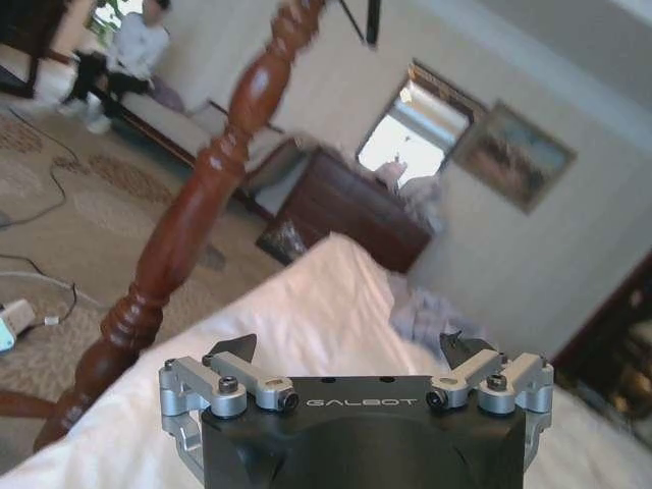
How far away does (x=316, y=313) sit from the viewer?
0.905 metres

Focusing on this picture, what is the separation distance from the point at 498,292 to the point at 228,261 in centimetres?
244.2

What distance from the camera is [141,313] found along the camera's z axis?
75.6 centimetres

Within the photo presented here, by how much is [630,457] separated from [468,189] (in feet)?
8.341

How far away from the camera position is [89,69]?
3.035m

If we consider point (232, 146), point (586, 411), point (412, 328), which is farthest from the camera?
point (586, 411)

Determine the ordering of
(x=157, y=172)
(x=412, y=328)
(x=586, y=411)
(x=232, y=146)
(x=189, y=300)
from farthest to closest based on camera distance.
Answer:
(x=157, y=172) → (x=189, y=300) → (x=586, y=411) → (x=412, y=328) → (x=232, y=146)

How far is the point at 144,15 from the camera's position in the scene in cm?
303.5

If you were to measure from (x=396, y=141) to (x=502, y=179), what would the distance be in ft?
3.194

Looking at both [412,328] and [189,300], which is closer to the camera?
[412,328]

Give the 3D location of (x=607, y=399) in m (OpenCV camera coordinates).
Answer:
(1.685, 0.904, 2.397)

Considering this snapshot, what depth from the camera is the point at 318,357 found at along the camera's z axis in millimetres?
759

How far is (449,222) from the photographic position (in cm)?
360.0

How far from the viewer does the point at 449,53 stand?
3.377 metres

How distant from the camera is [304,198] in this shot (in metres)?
3.275

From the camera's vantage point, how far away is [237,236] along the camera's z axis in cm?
301.5

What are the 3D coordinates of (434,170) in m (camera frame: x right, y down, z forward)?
(0.934, -0.692, 3.512)

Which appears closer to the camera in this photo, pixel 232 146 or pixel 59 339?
pixel 232 146

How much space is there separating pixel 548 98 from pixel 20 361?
12.504ft

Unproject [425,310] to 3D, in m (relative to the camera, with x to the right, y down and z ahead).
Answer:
(0.320, 0.198, 1.317)

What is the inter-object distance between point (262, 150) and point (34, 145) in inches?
56.01

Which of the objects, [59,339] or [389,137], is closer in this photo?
[59,339]
